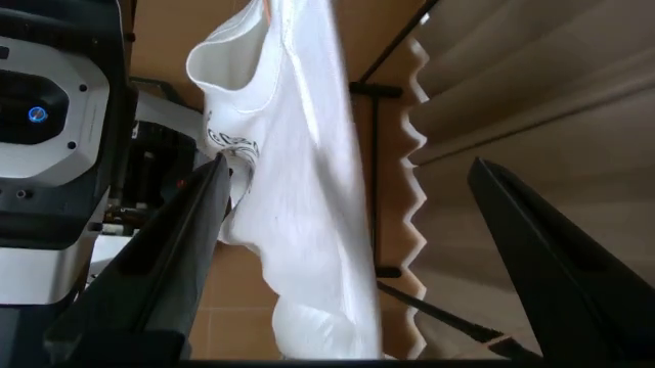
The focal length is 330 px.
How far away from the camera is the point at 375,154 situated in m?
1.298

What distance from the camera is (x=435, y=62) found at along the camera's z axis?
4.018 ft

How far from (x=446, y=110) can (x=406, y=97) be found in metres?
0.247

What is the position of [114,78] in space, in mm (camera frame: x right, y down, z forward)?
(-236, -118, 364)

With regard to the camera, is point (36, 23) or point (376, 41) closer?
point (36, 23)

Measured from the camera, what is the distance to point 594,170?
2.063ft

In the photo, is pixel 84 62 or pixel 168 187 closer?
pixel 84 62

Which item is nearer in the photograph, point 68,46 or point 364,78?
point 68,46

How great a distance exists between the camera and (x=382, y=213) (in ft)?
4.216

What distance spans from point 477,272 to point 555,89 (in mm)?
559

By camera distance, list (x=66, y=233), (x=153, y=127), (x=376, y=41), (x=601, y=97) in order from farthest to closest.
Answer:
(x=376, y=41)
(x=153, y=127)
(x=601, y=97)
(x=66, y=233)

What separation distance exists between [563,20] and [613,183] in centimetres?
35.5

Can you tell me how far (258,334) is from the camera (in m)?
1.163

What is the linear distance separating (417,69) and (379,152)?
15.63 inches

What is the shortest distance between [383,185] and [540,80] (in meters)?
0.654

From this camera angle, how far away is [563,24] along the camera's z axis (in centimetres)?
68.6

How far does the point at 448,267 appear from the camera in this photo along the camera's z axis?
1.156m

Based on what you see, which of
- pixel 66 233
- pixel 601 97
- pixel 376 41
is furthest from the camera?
pixel 376 41

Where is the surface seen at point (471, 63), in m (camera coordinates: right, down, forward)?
(0.445, -0.371, 1.009)

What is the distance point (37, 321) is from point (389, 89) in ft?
4.109

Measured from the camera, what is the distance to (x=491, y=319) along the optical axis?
3.084 ft

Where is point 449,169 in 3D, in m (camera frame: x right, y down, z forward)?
(0.425, -0.053, 1.137)

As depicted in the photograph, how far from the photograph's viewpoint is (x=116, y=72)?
36.5 cm
